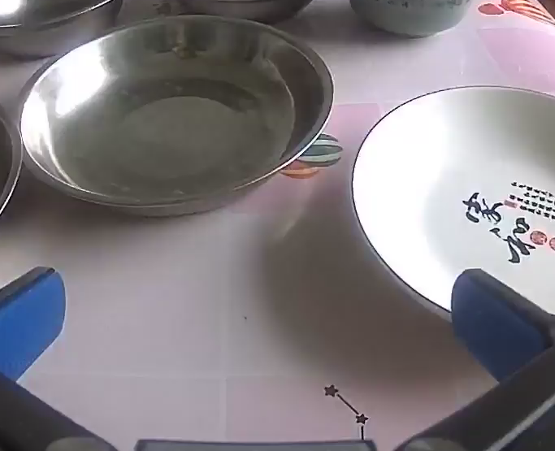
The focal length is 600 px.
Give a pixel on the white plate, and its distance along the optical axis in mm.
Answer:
(515, 197), 332 mm

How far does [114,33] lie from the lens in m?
0.41

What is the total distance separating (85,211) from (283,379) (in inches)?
6.00

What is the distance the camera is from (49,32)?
1.374 ft

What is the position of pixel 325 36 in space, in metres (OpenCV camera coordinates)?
(0.039, -0.149, 0.466)

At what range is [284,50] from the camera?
393 millimetres

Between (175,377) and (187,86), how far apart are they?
0.722ft

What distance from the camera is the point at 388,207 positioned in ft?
1.02

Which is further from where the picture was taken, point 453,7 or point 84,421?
point 453,7

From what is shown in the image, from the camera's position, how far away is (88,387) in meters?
0.26

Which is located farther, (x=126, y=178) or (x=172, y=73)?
(x=172, y=73)

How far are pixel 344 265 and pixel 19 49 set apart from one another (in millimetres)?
312

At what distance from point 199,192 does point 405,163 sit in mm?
115

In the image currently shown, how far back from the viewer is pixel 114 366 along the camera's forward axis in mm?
266

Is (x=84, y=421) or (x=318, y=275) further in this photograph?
(x=318, y=275)

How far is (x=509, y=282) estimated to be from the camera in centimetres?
29.3

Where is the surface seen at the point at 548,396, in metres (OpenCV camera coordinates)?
(0.034, 0.022, 0.069)

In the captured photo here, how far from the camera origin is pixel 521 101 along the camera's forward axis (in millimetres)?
351

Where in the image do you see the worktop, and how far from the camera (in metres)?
[214,327], 0.281 metres
